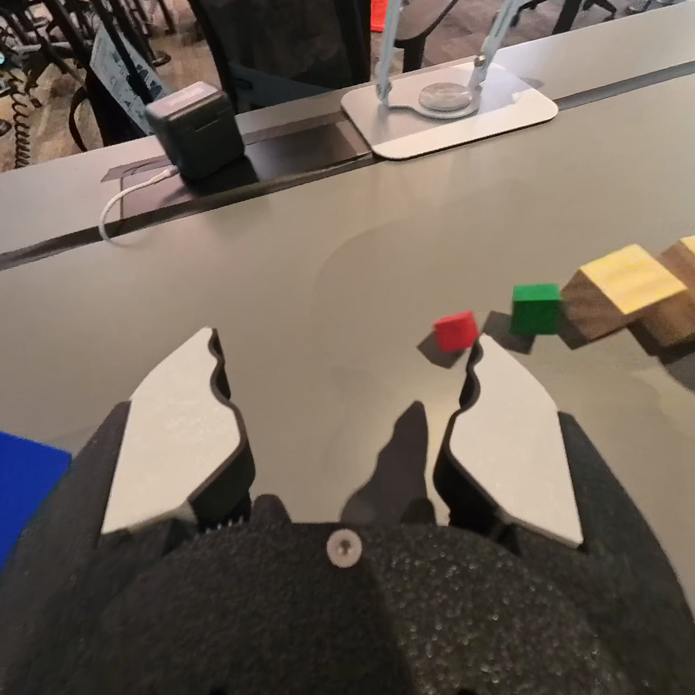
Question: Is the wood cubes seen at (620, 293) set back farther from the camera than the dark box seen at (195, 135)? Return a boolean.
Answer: False

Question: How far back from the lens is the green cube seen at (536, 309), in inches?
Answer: Somewhere near 7.4 in.

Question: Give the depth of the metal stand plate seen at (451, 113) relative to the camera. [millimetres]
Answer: About 338 mm from the camera.

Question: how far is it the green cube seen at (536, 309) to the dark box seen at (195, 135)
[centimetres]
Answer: Just about 34.2 cm.

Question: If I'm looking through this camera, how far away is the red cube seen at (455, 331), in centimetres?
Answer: It's roughly 18.8 cm from the lens.

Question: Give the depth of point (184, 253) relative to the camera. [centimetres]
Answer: 26.9 cm, roughly.

